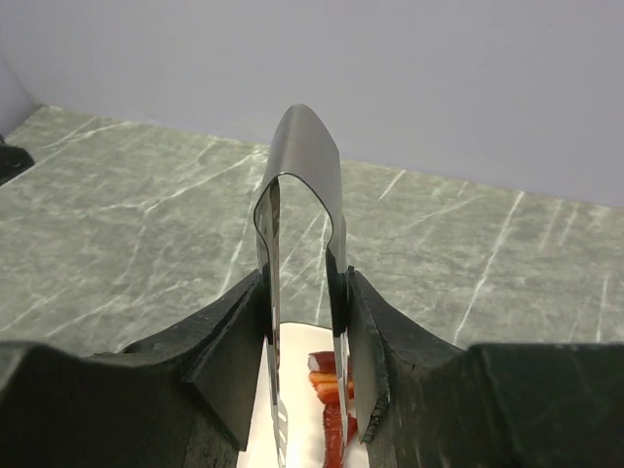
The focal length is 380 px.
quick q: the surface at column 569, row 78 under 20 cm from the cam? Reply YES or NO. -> NO
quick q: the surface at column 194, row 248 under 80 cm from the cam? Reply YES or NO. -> YES
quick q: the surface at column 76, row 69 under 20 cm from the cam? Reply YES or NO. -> NO
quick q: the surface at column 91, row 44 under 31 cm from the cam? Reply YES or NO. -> NO
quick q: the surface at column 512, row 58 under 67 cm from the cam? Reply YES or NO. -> YES
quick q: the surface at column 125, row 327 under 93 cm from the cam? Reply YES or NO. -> YES
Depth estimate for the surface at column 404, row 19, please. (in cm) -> 38.1
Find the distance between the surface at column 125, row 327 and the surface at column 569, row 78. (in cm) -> 51.7
